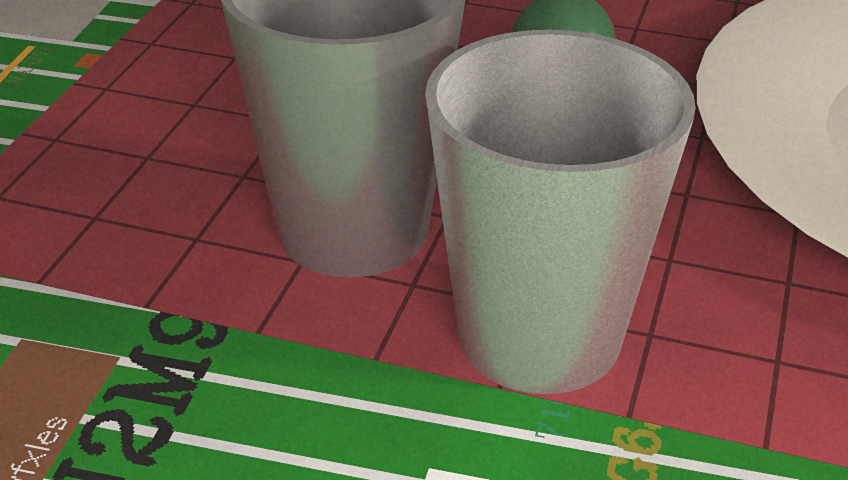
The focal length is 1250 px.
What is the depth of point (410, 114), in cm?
37.9
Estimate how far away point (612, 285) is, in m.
0.349
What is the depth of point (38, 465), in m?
0.354
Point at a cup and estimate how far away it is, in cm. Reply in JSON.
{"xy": [552, 224], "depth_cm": 32.7}
